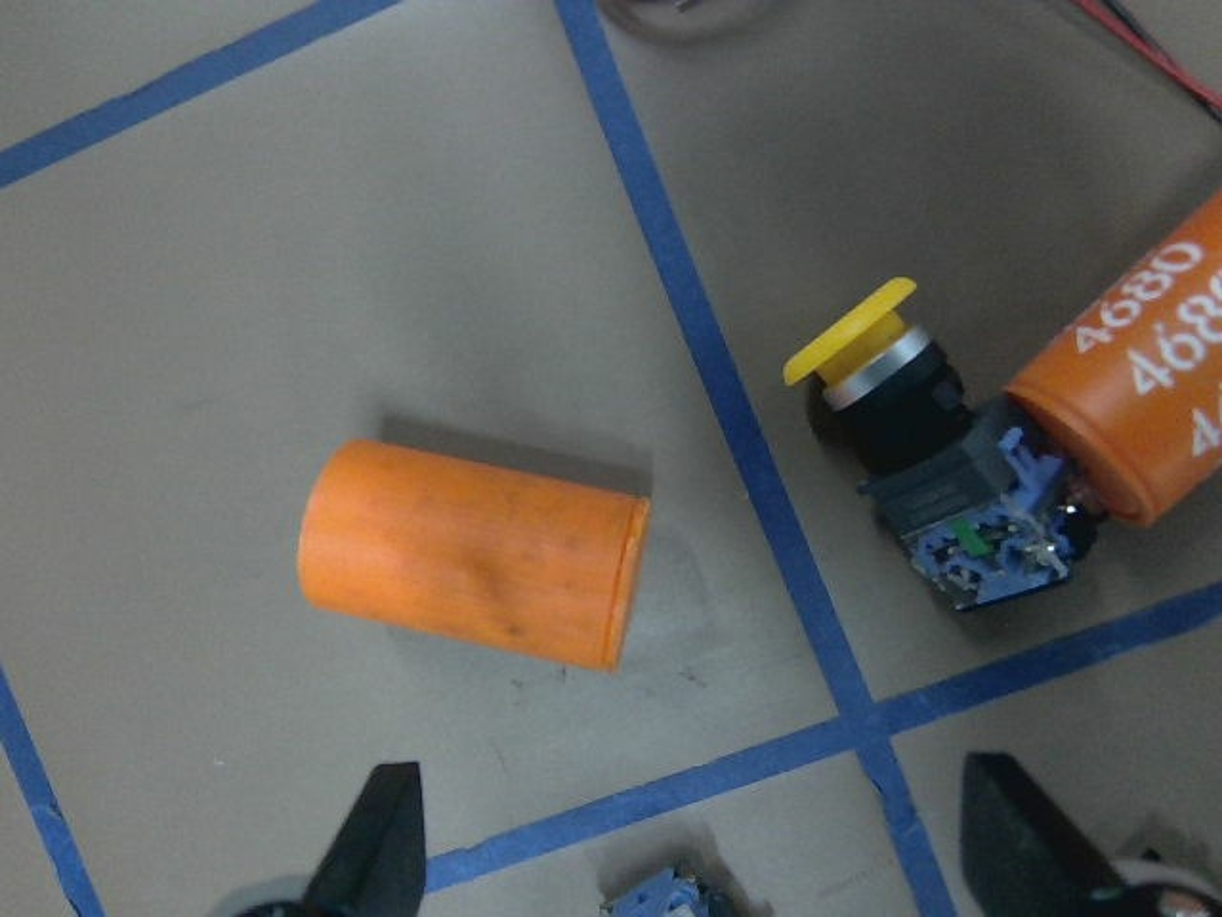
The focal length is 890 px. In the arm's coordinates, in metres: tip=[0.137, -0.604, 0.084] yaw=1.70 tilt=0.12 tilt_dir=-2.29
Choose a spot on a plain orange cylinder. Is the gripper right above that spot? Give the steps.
Plain orange cylinder: at (516, 562)
Spot straight below the gripper: (688, 655)
Error right in the image ≈ -0.039 m
Error up in the image ≈ 0.033 m
Image right, in the arm's axes = (cos(yaw), sin(yaw)) = (cos(1.70), sin(1.70)) = (-0.129, 0.992)
Image up, in the arm's axes = (-sin(yaw), cos(yaw)) = (-0.992, -0.129)
Move = error right * image right + error up * image up = -0.039 * (-0.129, 0.992) + 0.033 * (-0.992, -0.129) = (-0.028, -0.043) m
Goal = tip + move = (0.137, -0.604) + (-0.028, -0.043) = (0.109, -0.647) m
Distance to move = sqrt((-0.028)^2 + (-0.043)^2) = 0.051 m
Lined up (within 0.02 m)? 0.051 >= 0.02, so no
